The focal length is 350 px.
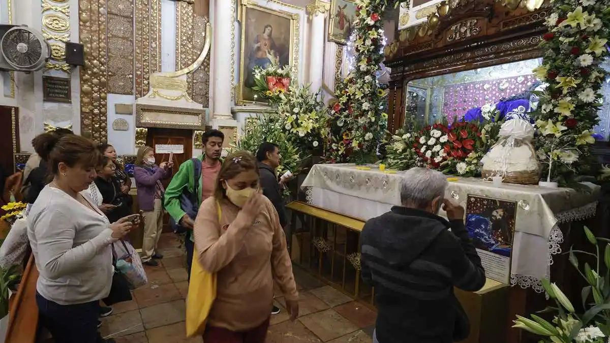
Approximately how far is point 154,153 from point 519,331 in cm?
673

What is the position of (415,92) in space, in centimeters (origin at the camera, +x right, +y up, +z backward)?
(183, 131, -573)

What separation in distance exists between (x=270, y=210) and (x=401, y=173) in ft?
8.88

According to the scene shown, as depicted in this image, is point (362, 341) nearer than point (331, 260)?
Yes

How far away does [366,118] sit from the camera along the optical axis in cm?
507

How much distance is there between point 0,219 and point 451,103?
5.77 metres

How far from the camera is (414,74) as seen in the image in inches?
223

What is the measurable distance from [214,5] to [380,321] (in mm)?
7814

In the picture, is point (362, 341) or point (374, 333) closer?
point (374, 333)

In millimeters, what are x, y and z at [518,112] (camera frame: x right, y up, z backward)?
(2748, 766, -4469)

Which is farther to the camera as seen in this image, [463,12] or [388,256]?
[463,12]

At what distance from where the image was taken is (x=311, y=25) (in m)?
9.23

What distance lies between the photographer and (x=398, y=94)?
5.89m

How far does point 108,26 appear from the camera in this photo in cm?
668

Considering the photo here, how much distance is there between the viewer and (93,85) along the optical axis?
6.59 meters

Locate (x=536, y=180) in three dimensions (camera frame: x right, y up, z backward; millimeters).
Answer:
(2190, -87, -3279)

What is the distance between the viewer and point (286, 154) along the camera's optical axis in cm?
513

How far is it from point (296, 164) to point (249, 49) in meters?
4.13

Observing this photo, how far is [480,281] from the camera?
1.60 metres

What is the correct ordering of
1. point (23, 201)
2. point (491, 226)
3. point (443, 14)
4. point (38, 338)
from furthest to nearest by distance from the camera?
point (443, 14), point (23, 201), point (491, 226), point (38, 338)

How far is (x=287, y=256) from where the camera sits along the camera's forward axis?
81.6 inches

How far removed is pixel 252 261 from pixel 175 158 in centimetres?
626

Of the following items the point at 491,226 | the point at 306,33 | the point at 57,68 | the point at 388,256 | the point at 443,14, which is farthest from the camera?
the point at 306,33
